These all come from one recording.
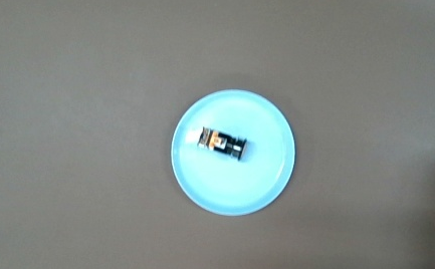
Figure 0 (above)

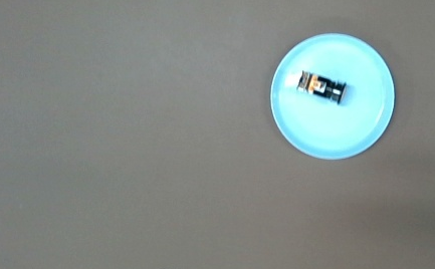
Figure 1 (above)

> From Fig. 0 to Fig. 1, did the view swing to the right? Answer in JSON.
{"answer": "no"}
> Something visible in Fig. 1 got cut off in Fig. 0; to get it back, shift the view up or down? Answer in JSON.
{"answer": "down"}
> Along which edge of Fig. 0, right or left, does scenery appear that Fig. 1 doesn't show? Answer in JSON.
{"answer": "right"}
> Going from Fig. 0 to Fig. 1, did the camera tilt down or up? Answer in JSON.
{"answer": "down"}
